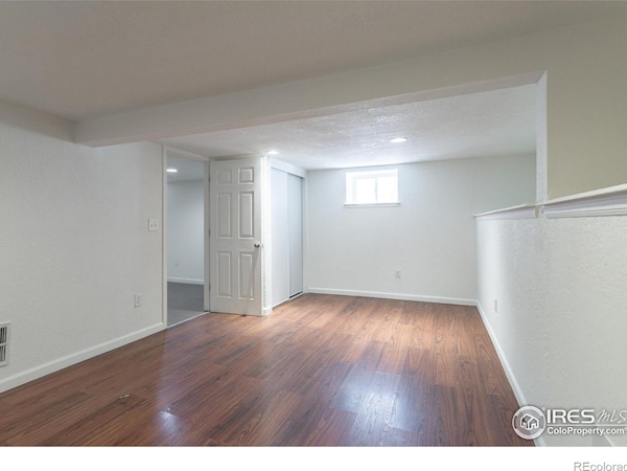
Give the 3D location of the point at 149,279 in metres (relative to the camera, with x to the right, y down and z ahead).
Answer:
(-1.77, 0.48, 3.22)

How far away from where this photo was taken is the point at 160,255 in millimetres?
3343

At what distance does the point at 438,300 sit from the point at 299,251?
2.29m

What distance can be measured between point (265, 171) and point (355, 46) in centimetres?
255

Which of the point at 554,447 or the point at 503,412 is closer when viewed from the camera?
the point at 554,447

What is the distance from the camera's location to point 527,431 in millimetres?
1661

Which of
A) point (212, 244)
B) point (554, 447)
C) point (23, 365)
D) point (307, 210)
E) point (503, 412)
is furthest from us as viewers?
point (307, 210)

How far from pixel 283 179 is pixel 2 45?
3.31 metres

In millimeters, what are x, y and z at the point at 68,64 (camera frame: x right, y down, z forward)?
(-1321, -922, 1588)

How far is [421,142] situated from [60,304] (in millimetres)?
3794

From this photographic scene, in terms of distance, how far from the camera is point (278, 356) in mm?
2667

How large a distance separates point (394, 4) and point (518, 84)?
810mm

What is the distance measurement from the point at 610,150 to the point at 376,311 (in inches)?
123

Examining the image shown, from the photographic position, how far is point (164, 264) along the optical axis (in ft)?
11.1

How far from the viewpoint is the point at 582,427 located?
1.09 meters

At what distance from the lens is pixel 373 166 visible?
475 cm

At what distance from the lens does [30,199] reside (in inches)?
87.5

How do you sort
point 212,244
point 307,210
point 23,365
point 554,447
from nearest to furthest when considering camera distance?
point 554,447, point 23,365, point 212,244, point 307,210

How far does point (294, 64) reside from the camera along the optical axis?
164 centimetres

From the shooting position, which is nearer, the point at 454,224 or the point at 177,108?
the point at 177,108

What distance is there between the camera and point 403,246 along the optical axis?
4.65 m

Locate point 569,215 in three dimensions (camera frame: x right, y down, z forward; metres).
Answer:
(0.95, -0.08, 1.14)

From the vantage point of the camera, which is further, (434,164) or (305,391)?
(434,164)
